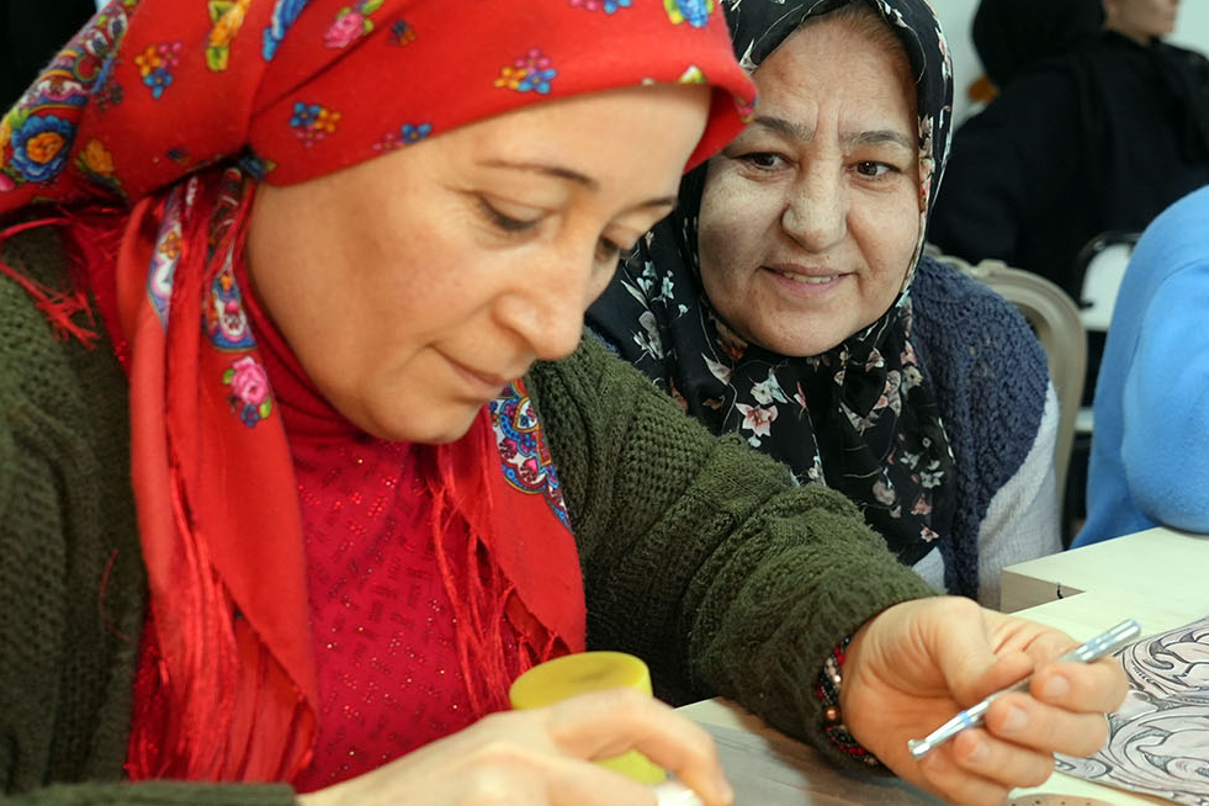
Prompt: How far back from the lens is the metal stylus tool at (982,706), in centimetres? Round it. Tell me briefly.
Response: Around 93 cm.

